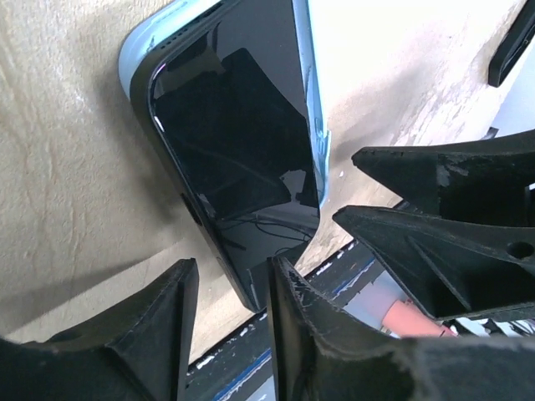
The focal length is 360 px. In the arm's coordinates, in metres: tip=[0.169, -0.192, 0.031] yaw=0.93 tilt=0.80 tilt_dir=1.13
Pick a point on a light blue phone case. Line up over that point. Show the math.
Light blue phone case: pixel (151, 27)
Going straight down, the gripper lands at: (226, 259)
Error right in the image ≈ -0.009 m
Error up in the image ≈ 0.088 m
Image right, in the arm's axes = (cos(yaw), sin(yaw)) = (cos(0.93), sin(0.93)) = (0.598, 0.802)
Image up, in the arm's axes = (-sin(yaw), cos(yaw)) = (-0.802, 0.598)
Move = error right * image right + error up * image up = -0.009 * (0.598, 0.802) + 0.088 * (-0.802, 0.598) = (-0.076, 0.045) m
New position = tip + move = (0.169, -0.192) + (-0.076, 0.045) = (0.093, -0.147) m
Distance to move = sqrt((-0.076)^2 + 0.045^2) = 0.088 m
Lined up before moving (within 0.02 m)? 0.088 >= 0.02, so no
